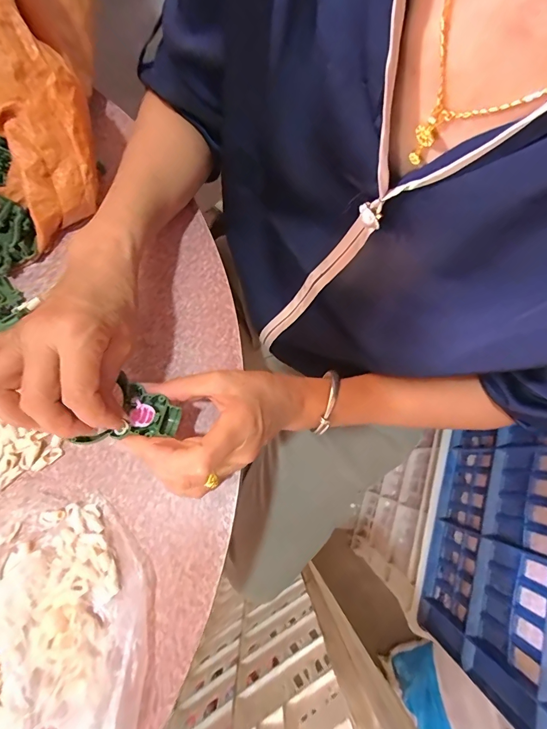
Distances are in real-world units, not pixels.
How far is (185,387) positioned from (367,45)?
229 millimetres

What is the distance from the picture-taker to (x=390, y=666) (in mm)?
891

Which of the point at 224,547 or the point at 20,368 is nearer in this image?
the point at 20,368

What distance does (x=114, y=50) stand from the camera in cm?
49.7

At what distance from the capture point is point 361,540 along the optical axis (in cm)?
95.9

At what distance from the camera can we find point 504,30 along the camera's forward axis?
0.463 ft

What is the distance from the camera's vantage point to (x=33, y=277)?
0.348 meters

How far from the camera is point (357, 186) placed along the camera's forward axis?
245 millimetres

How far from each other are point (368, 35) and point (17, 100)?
30.2cm

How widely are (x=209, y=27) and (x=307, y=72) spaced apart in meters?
0.088

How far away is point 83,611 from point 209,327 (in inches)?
9.59

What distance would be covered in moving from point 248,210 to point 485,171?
0.225 metres

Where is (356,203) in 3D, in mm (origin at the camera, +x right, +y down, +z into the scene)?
(59, -115, 256)

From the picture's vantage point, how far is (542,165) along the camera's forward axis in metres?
0.155

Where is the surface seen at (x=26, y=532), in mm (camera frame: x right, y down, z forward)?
(-198, 135, 290)

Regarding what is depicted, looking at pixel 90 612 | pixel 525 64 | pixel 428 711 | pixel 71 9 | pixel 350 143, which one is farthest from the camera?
pixel 428 711

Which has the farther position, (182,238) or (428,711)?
(428,711)

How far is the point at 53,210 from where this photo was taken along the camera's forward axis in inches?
13.16

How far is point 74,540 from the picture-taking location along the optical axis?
0.283 meters

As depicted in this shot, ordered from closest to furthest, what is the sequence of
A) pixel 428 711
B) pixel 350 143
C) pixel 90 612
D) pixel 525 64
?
pixel 525 64 < pixel 350 143 < pixel 90 612 < pixel 428 711

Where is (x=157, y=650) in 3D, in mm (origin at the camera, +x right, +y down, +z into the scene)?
(-87, 216, 274)

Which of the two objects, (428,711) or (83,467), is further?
(428,711)

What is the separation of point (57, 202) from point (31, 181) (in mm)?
24
